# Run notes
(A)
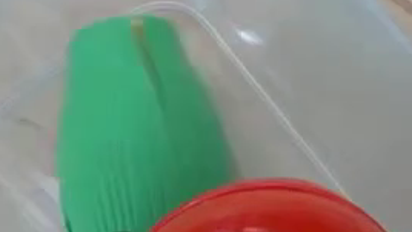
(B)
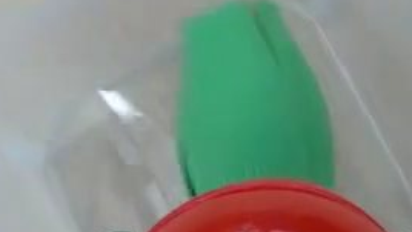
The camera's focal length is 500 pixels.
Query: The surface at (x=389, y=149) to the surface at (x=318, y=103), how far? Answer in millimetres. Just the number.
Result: 31
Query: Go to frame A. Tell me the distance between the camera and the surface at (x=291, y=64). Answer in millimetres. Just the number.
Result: 171
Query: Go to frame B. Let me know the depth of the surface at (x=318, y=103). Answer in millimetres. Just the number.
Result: 171
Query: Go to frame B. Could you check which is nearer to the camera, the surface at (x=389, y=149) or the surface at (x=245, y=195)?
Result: surface at (x=245, y=195)
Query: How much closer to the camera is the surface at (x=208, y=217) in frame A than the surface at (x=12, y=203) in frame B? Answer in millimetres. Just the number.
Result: 124
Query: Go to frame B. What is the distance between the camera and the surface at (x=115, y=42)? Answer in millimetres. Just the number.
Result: 205
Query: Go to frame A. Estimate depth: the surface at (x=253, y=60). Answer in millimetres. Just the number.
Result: 174
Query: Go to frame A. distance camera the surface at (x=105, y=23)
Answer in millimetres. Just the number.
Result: 182
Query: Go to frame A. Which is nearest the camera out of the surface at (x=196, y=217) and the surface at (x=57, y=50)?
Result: surface at (x=196, y=217)
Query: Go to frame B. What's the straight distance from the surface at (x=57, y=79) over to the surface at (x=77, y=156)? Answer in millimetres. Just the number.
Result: 33
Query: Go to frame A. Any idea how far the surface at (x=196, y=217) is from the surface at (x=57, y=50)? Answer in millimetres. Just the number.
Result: 133
